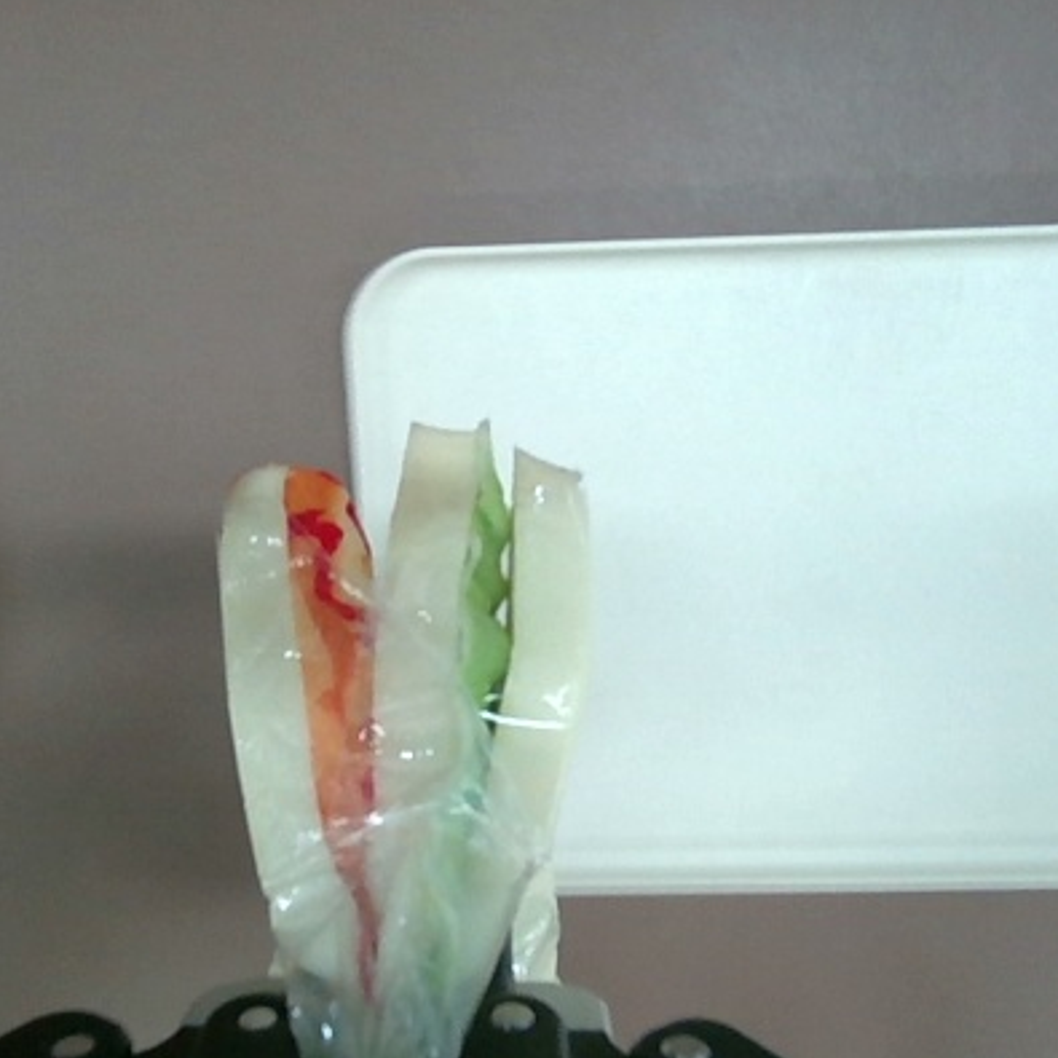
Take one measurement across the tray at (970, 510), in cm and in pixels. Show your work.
Real size: about 26.8 cm
Edge pixels: (845, 236), (870, 886)
Apparent size = sqrt((870 - 845)^2 + (886 - 236)^2) = 650 px
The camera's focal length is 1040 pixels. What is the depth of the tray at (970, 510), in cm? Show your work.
Depth = focal length * real size / apparent size = 1040 * 26.8 / 650 = 42.9 cm
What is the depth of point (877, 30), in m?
0.37
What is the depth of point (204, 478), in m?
0.42
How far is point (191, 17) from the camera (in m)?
0.38
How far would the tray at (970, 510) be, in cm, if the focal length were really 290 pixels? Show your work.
Depth = focal length * real size / apparent size = 290 * 26.8 / 650 = 12.0 cm
